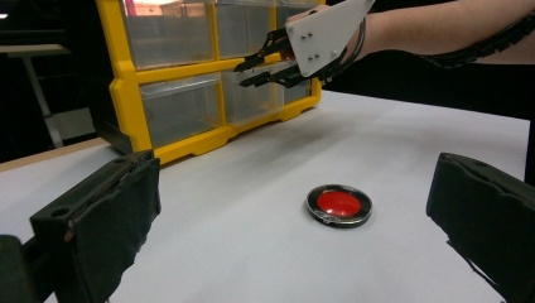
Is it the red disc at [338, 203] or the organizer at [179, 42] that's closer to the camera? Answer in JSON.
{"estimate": "red disc"}
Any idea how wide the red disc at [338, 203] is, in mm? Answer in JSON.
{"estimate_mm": 39}
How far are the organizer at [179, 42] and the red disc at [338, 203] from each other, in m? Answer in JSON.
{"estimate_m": 0.263}
